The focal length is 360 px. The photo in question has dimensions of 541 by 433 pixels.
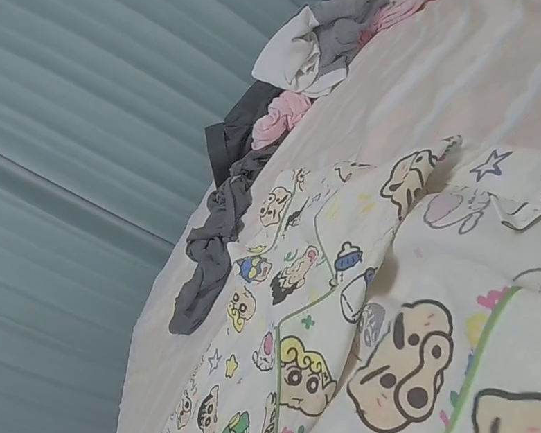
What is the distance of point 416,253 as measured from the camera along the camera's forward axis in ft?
0.559

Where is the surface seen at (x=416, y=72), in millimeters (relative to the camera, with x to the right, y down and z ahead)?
(131, -145, 330)

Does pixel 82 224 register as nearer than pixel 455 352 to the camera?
No

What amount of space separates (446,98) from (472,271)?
7.73 inches

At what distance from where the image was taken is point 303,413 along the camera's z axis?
0.569 ft

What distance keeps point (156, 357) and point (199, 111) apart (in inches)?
44.87

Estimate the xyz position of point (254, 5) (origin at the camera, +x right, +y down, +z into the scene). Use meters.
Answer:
(-0.104, -0.919, 1.558)

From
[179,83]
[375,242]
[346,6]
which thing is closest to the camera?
[375,242]

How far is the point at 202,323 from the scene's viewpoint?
0.514m

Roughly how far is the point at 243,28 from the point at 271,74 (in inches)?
40.84

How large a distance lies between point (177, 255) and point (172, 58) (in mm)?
866

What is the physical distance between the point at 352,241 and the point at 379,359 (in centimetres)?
9.9

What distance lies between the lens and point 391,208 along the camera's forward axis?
19.4 centimetres

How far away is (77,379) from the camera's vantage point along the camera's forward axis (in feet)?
5.531

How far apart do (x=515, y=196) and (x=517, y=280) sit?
5.1 centimetres

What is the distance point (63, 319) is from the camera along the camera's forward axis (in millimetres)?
1625

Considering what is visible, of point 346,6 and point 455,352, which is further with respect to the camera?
point 346,6

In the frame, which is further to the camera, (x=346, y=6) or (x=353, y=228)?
(x=346, y=6)

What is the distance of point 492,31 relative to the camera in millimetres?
258

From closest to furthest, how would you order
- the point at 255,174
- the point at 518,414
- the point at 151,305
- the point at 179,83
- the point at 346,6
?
the point at 518,414
the point at 346,6
the point at 255,174
the point at 151,305
the point at 179,83

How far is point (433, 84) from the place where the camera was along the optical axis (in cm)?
28.9

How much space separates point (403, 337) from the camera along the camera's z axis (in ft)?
0.375

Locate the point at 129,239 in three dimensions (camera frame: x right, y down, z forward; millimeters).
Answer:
(-626, 80, 1622)
